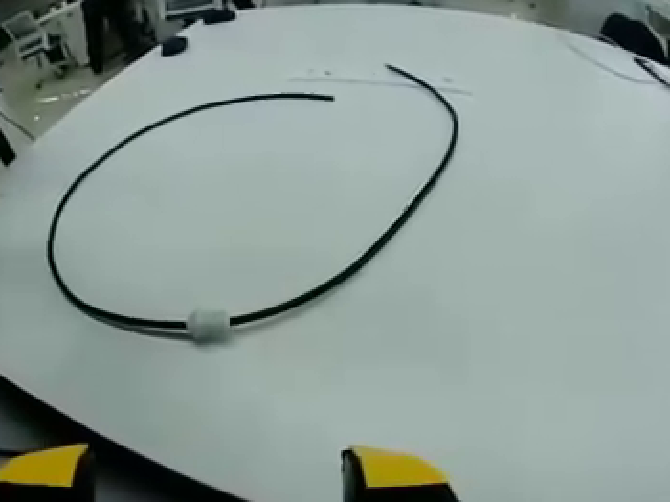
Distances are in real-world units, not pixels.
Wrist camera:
The spot at (184, 393) lies at a distance from the spot at (401, 401) of about fifteen centimetres.
Measured point to point, the spot at (450, 27) and the spot at (412, 432) are eighty-eight centimetres apart.
Judging by eye, the spot at (184, 393) is twenty-six centimetres from the camera.
